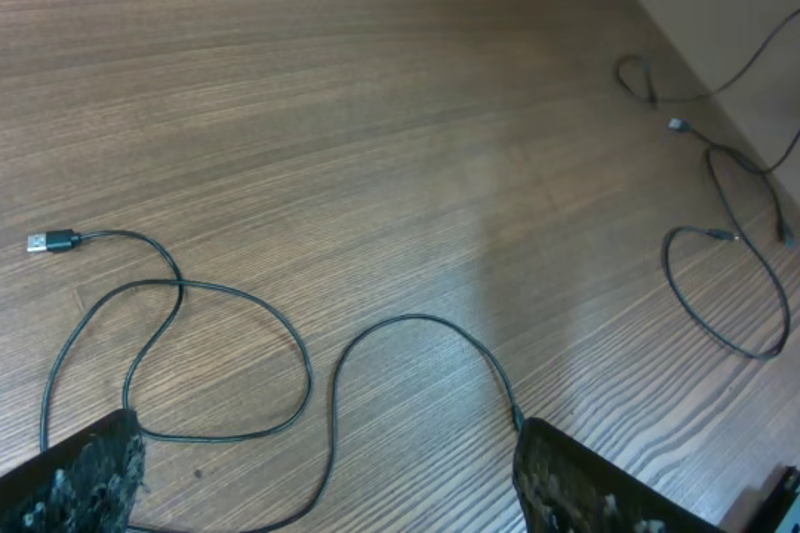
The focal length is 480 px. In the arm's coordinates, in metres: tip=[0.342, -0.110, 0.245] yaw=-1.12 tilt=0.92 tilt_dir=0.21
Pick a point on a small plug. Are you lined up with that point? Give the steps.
Small plug: pixel (54, 242)
Going straight down, the gripper lands at: (213, 469)
Offset right in the image ≈ -0.127 m
Offset up in the image ≈ 0.144 m
Image right, in the arm's axes = (cos(yaw), sin(yaw)) = (cos(-1.12), sin(-1.12)) = (0.436, -0.900)
Image up, in the arm's axes = (-sin(yaw), cos(yaw)) = (0.900, 0.436)
Move = offset right × image right + offset up × image up = -0.127 × (0.436, -0.900) + 0.144 × (0.900, 0.436) = (0.074, 0.177) m
New position = tip + move = (0.342, -0.110) + (0.074, 0.177) = (0.416, 0.067) m
Distance to move = √(0.074² + 0.177²) = 0.192 m
Lined up (within 0.02 m)? 0.192 ≥ 0.02, so no
